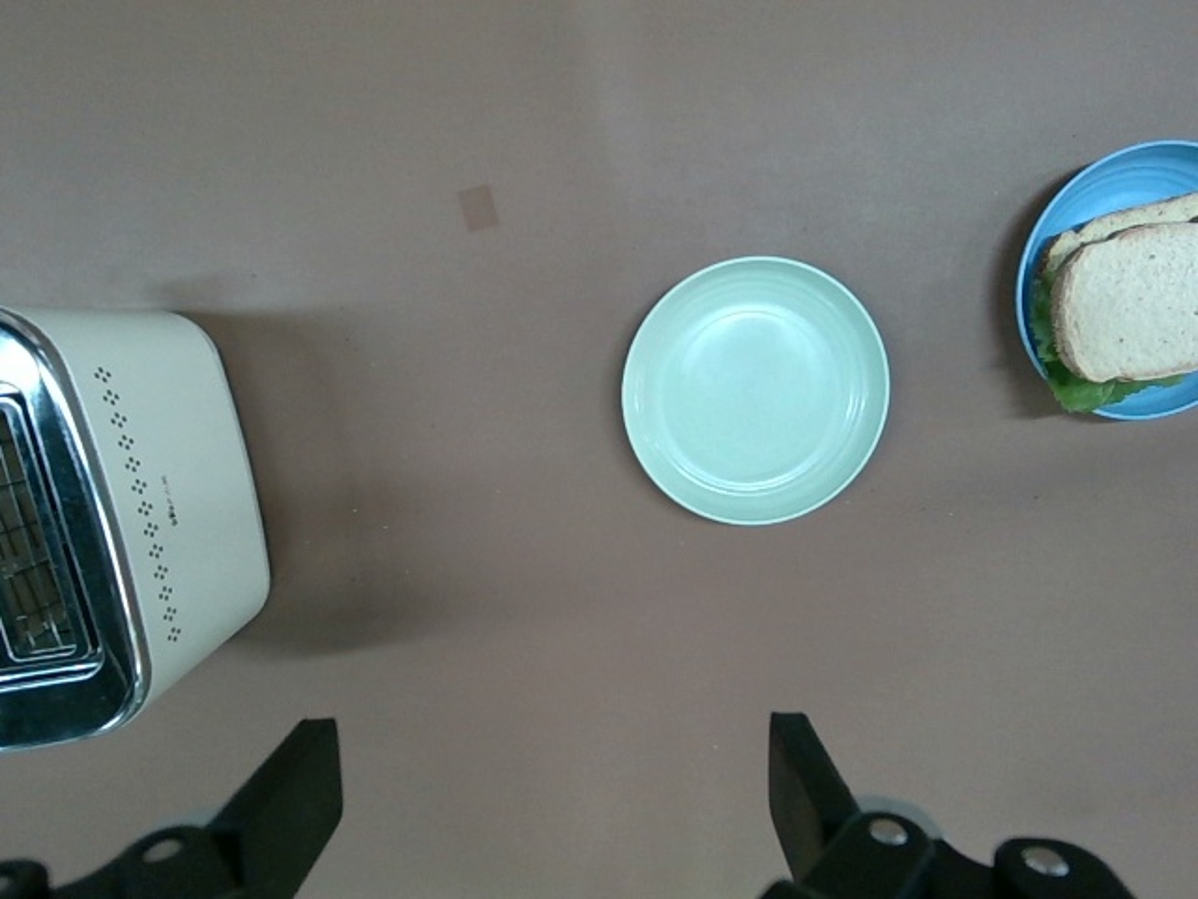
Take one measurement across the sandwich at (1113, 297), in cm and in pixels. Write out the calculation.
Real size: about 13.8 cm
Edge pixels: (1113, 212), (1113, 403)
Size in the image = 403 - 212 = 191 px
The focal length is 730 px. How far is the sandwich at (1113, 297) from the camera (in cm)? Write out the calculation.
Distance = focal length * real size / size in the image = 730 * 13.8 / 191 = 52.7 cm
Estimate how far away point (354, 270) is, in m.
0.540
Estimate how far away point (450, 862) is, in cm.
62.9
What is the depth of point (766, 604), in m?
0.588
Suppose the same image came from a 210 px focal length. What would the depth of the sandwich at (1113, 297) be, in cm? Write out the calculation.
Distance = focal length * real size / size in the image = 210 * 13.8 / 191 = 15.2 cm
